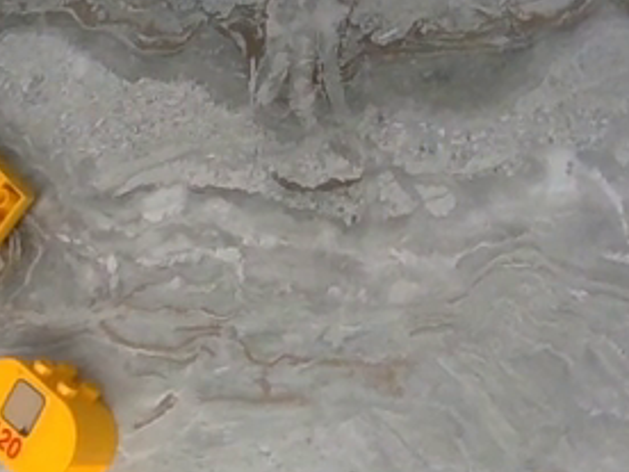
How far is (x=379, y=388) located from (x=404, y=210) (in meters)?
0.070

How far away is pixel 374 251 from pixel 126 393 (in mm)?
127

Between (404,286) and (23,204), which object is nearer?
(404,286)

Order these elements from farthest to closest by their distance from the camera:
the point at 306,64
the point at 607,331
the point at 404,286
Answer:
the point at 306,64, the point at 404,286, the point at 607,331

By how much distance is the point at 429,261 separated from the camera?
1.160 ft

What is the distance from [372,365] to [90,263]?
144 mm

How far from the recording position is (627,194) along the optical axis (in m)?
0.332

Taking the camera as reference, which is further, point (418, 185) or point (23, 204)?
point (23, 204)

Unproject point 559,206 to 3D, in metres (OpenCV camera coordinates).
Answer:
(0.089, -0.012, 0.340)

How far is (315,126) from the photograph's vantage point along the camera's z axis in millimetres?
383

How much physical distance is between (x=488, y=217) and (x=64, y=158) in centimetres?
20.8

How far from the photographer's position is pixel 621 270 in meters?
0.328

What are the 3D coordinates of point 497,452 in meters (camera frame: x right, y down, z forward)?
(0.064, 0.076, 0.331)

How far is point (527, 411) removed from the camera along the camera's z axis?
0.330m

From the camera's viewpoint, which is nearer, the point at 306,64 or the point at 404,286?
the point at 404,286

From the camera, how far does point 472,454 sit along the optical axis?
0.334 metres

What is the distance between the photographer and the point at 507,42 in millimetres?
360

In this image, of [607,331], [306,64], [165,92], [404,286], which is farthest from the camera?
[165,92]

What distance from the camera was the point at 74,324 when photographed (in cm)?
40.7

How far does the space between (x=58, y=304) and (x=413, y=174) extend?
177 millimetres

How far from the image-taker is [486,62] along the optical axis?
0.361 m

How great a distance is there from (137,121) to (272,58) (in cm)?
7.3

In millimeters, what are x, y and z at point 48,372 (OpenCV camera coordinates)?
(-115, 59, 379)
